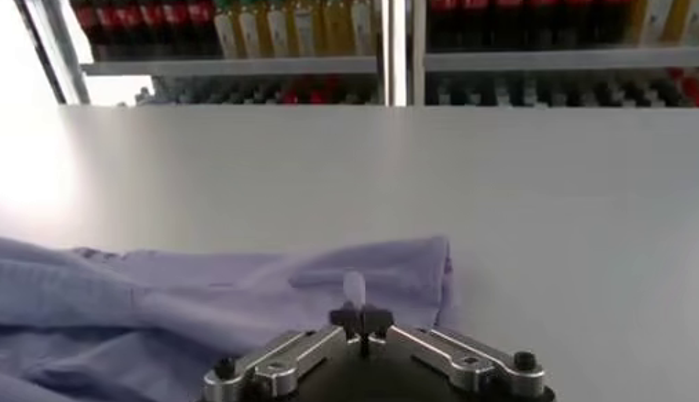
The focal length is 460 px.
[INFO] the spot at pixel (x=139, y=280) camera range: 35 cm
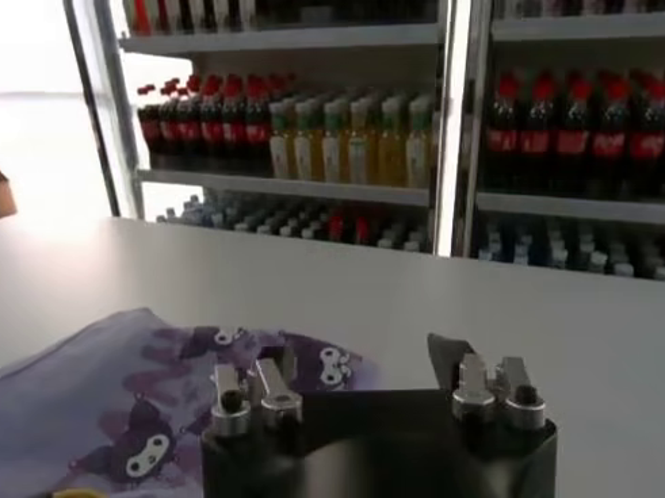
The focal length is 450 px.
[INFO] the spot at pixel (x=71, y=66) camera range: 219 cm
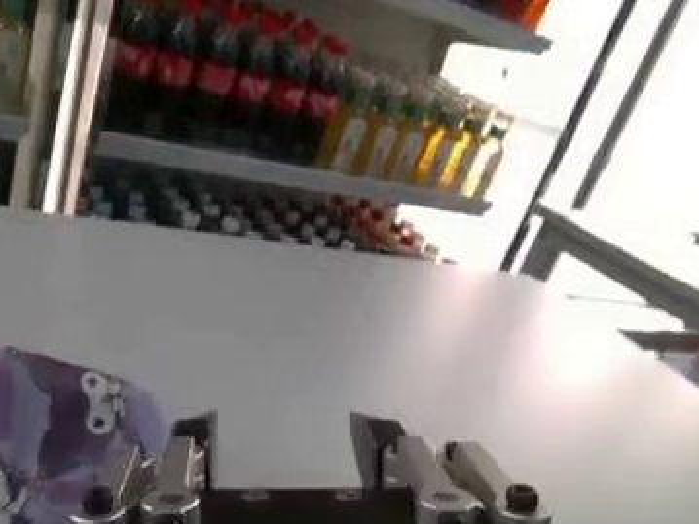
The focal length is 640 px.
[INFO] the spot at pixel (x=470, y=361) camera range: 52 cm
